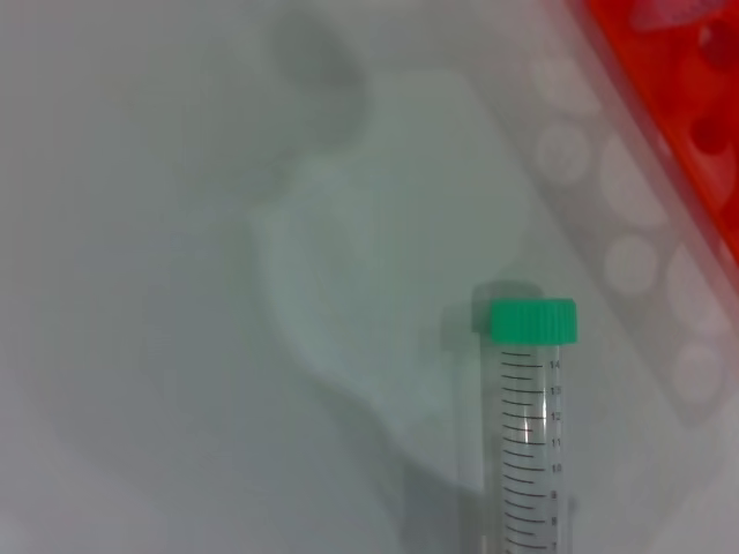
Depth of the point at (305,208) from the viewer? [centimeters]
Depth: 17.4 centimeters.
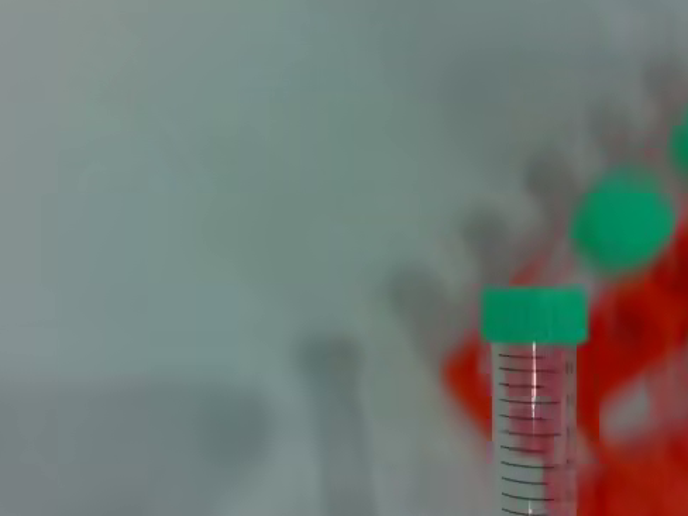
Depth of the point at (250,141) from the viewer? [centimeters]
Depth: 31.8 centimeters.
